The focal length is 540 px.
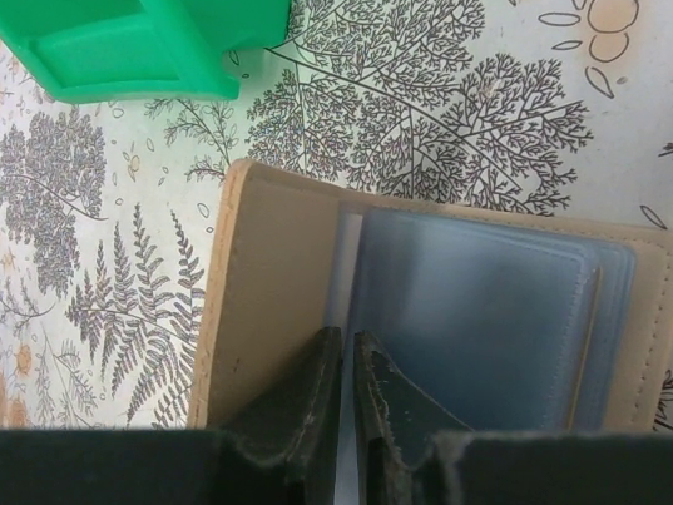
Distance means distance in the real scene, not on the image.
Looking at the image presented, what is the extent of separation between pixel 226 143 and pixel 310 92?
0.045 m

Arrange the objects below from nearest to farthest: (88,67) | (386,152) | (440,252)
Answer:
1. (440,252)
2. (386,152)
3. (88,67)

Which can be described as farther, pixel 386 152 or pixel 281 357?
pixel 386 152

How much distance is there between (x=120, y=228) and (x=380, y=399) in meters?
0.203

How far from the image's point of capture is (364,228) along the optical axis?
0.467 ft

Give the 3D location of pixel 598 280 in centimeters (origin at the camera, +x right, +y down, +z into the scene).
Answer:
(5.2, 0.6, 10.7)

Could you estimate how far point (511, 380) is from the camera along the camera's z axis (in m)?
0.116

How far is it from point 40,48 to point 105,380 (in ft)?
0.490

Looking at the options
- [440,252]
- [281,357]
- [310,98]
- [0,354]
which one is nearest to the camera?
[281,357]

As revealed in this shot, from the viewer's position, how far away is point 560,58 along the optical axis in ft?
0.424

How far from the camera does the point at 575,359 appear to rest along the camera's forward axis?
108 millimetres

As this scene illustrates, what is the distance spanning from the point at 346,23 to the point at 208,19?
0.142 feet

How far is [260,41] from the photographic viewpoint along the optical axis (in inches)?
7.28

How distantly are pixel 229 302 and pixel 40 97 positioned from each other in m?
0.304

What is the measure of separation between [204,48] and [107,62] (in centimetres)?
5.9

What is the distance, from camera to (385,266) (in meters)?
0.138

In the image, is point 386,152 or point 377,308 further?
point 386,152

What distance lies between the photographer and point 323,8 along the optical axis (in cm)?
18.1

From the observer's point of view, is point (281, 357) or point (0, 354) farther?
point (0, 354)

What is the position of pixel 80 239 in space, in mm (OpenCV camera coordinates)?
(-133, -6, 285)

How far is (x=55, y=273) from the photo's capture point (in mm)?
303

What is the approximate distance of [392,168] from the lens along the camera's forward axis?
15.9cm

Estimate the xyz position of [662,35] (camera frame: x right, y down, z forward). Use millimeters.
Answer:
(70, -46, 115)
